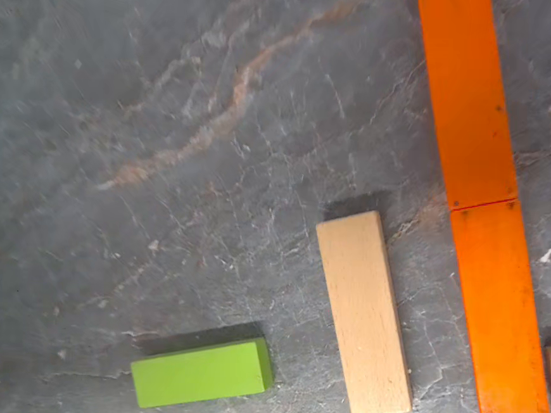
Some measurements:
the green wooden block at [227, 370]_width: 0.025 meters
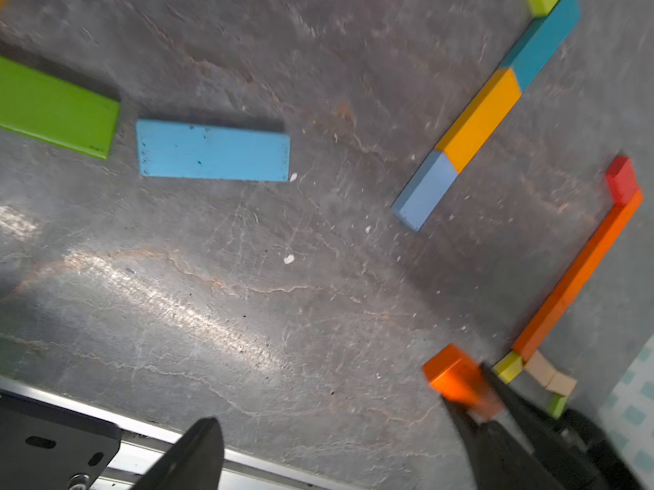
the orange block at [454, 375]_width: 0.028 meters
